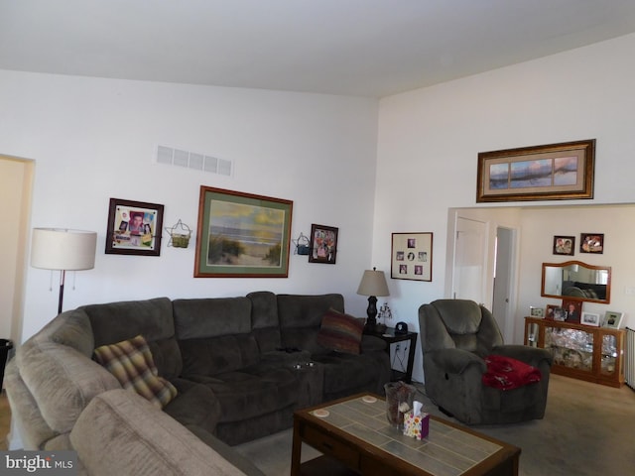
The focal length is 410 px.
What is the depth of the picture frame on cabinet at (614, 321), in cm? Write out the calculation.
Endpoints: (603, 320), (622, 320)
True size ≈ 23.9 cm
Apparent size = 622 − 603 = 19 px
Distance from the camera = focal length × true size / apparent size = 410 × 23.9 / 19 = 515.7 cm
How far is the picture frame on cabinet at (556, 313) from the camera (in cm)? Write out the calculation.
Endpoints: (545, 313), (564, 313)
True size ≈ 25.8 cm
Apparent size = 564 − 545 = 19 px
Distance from the camera = focal length × true size / apparent size = 410 × 25.8 / 19 = 556.7 cm
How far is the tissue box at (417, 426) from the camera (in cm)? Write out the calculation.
Endpoints: (421, 413), (421, 440)
True size ≈ 14.4 cm
Apparent size = 440 − 413 = 27 px
Distance from the camera = focal length × true size / apparent size = 410 × 14.4 / 27 = 218.7 cm
